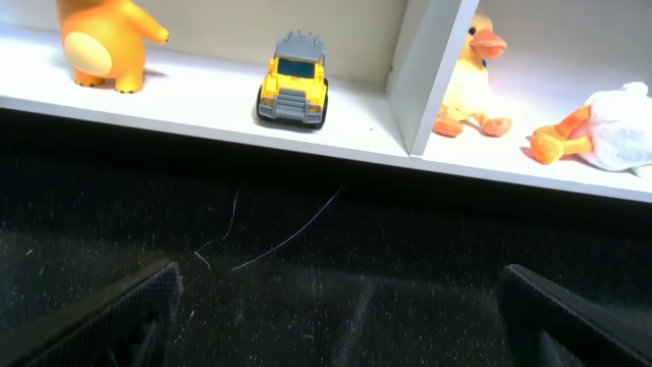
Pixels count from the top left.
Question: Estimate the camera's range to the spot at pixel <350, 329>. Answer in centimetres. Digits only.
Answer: 25.1

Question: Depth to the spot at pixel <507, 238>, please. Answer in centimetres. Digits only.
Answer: 37.7

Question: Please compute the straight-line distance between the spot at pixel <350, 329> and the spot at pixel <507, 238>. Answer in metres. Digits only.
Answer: 0.235

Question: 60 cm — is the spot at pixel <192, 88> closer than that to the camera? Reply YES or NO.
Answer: YES.

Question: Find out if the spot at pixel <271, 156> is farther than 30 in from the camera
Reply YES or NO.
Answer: NO.

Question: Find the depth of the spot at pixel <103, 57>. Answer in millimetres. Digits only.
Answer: 290

